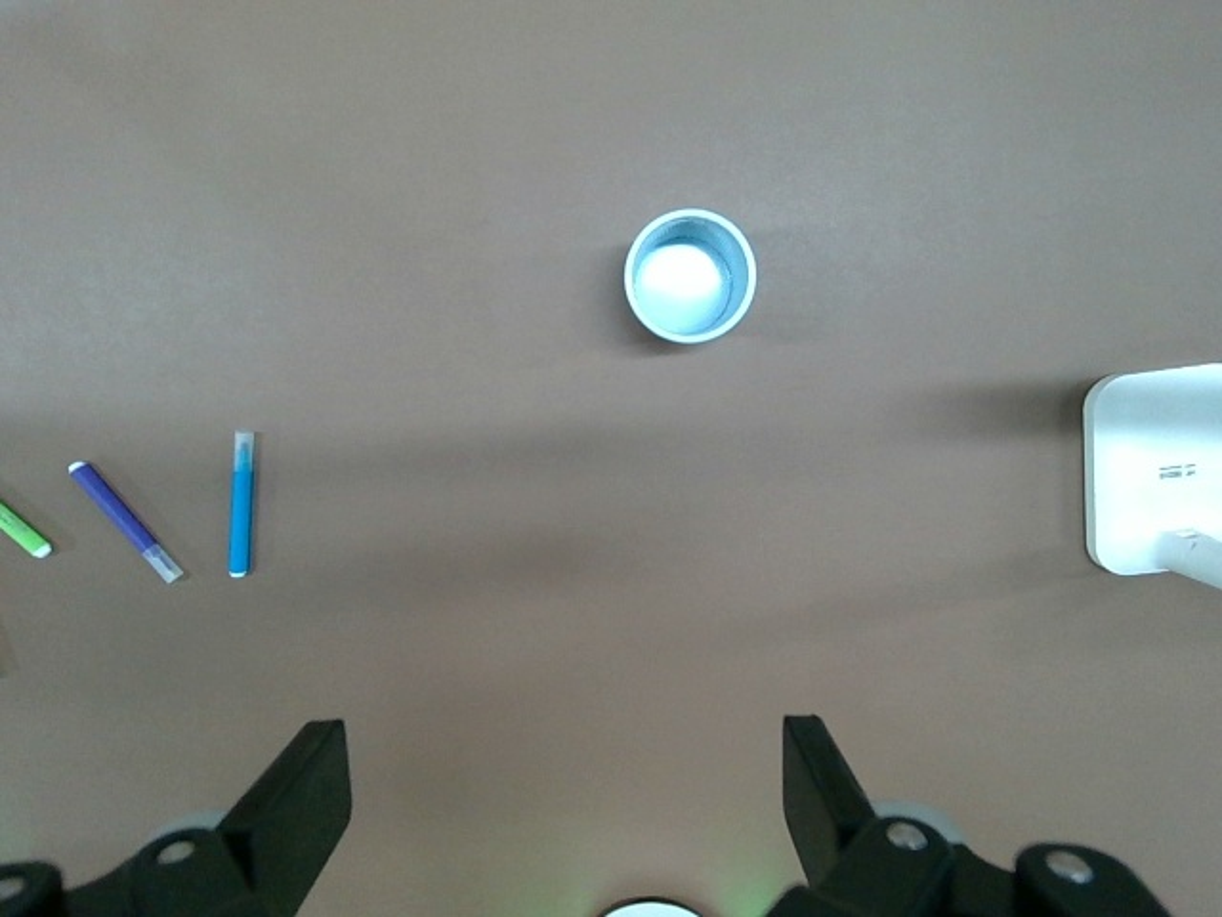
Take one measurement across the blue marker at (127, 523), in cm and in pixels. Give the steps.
Actual size: about 13.1 cm
Endpoints: (74, 462), (174, 577)
Apparent size = sqrt((174 - 74)^2 + (577 - 462)^2) = 152 px
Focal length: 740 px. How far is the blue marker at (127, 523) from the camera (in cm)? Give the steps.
Distance from the camera = focal length * actual size / apparent size = 740 * 13.1 / 152 = 63.8 cm
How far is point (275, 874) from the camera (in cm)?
11.8
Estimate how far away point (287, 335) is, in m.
0.623
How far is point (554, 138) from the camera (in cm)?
58.5
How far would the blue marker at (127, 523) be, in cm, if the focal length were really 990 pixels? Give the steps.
Distance from the camera = focal length * actual size / apparent size = 990 * 13.1 / 152 = 85.3 cm
